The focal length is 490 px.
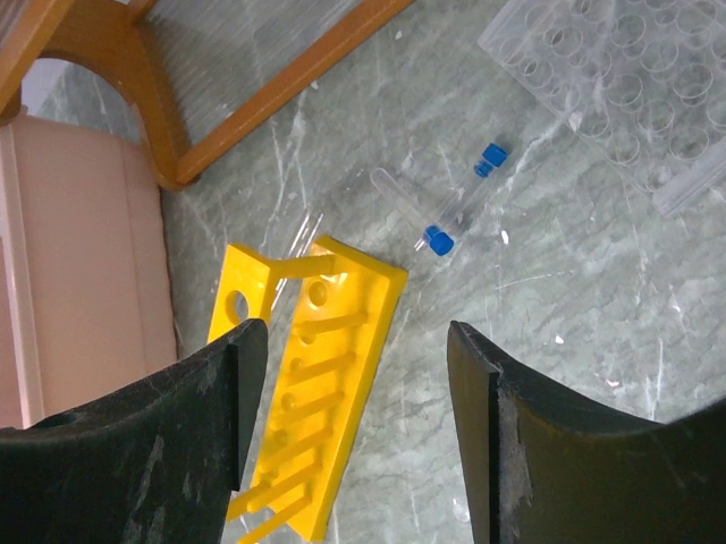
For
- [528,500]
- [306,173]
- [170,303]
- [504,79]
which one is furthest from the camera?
[170,303]

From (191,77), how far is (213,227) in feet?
0.426

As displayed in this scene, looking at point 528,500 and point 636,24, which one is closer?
point 528,500

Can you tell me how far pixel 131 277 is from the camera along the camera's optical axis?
17.71 inches

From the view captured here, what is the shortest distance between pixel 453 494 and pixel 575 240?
0.608 feet

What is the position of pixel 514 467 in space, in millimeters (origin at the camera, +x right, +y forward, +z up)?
(23, 75, -30)

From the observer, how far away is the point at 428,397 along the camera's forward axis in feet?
1.094

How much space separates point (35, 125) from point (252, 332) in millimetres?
359

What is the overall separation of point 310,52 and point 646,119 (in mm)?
219

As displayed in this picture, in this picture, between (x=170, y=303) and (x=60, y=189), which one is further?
(x=170, y=303)

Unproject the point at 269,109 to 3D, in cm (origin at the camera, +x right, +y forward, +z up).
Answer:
(-7.0, 36.9, 12.2)

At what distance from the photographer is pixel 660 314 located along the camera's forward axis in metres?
0.249

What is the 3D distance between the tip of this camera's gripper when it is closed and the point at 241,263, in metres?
0.164

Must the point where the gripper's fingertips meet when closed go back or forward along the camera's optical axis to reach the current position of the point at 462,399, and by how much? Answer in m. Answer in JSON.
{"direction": "back", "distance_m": 0.031}

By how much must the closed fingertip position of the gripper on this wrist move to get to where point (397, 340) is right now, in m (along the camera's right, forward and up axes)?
(0.026, 0.195, -0.030)

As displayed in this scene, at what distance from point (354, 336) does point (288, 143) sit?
0.162 m

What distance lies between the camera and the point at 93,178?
42.3 centimetres

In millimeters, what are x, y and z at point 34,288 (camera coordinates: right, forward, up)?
(-246, 372, -12)

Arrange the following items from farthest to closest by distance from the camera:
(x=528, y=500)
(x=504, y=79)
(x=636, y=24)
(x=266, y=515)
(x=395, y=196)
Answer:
(x=266, y=515), (x=395, y=196), (x=504, y=79), (x=636, y=24), (x=528, y=500)

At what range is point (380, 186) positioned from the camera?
33.6cm

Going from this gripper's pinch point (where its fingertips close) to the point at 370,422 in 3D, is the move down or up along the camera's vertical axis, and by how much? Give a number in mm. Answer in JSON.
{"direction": "down", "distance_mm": 93}

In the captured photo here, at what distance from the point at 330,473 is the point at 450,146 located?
0.830ft

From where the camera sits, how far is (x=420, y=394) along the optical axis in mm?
337

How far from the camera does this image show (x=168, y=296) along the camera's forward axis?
1.598ft

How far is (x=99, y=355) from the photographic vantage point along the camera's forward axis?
41.6 centimetres

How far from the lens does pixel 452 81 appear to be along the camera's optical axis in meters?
0.306

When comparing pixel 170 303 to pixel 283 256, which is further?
pixel 170 303
